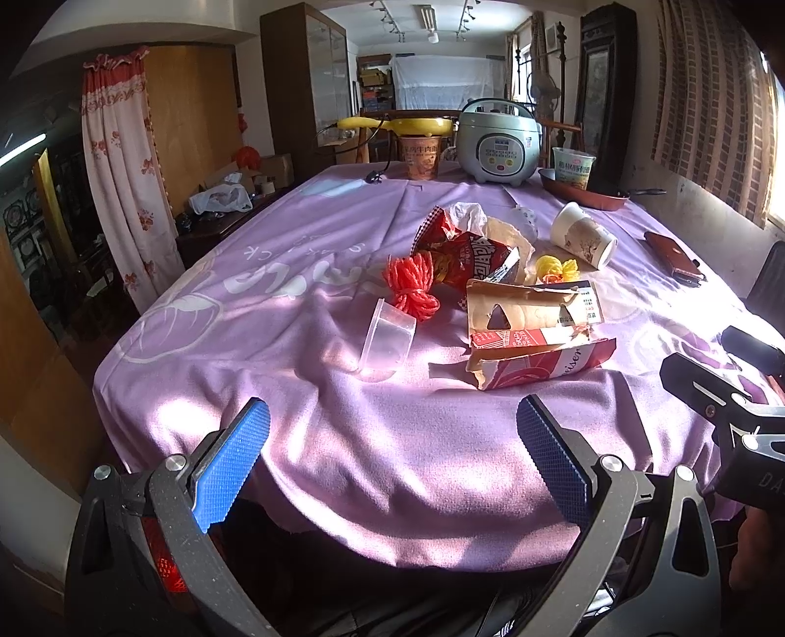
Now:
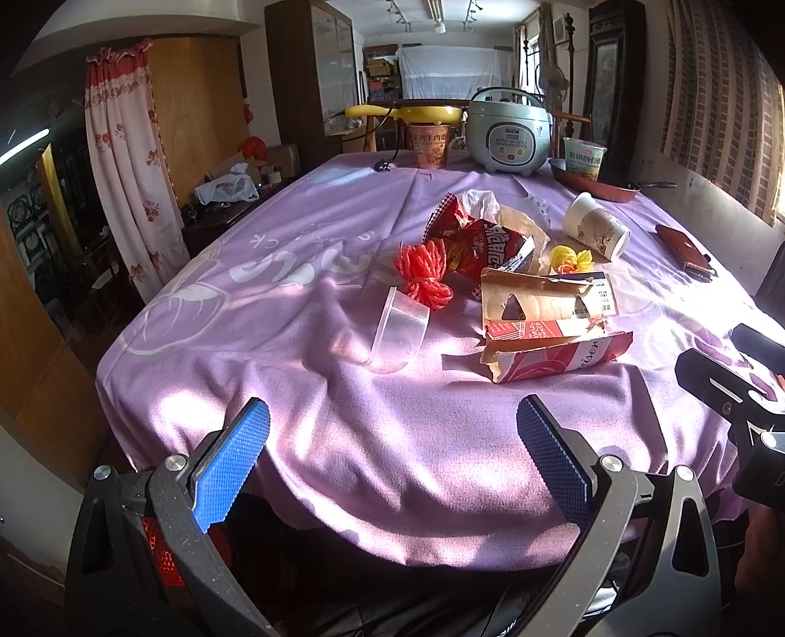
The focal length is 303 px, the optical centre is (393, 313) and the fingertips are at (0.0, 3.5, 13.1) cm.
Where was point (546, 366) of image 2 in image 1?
[530, 373]
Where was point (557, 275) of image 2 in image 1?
[542, 284]
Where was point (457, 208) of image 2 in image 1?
[444, 221]
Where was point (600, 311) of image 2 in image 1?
[585, 319]
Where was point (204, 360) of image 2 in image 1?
[200, 368]
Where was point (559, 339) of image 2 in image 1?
[542, 347]
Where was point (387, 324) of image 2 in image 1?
[374, 334]
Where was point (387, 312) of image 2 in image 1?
[375, 323]
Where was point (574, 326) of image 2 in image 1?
[558, 334]
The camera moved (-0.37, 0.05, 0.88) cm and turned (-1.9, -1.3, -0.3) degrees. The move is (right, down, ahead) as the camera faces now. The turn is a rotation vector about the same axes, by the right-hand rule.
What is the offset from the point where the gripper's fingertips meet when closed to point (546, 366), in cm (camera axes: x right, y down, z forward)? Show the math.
Match in image 1: (530, 373)
Lens distortion: too large to triangulate
Estimated depth ≈ 19.1 cm
Right of the camera ≈ 10.8 cm
Down from the camera ≈ 3.8 cm
From the fingertips = (right, down, depth) - fingertips = (10.8, 3.8, 19.1) - (0.0, 3.5, 13.1) = (10.8, 0.3, 6.0) cm
Would closing now pinch that exact spot? no
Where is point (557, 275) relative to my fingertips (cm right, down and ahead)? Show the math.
Match in image 1: (542, 284)
Lens distortion: too large to triangulate
Estimated depth ≈ 24.2 cm
Right of the camera ≈ 14.7 cm
Down from the camera ≈ -3.4 cm
From the fingertips = (right, down, depth) - fingertips = (14.7, -3.4, 24.2) - (0.0, 3.5, 13.1) = (14.7, -6.9, 11.1) cm
Would closing now pinch that exact spot? no
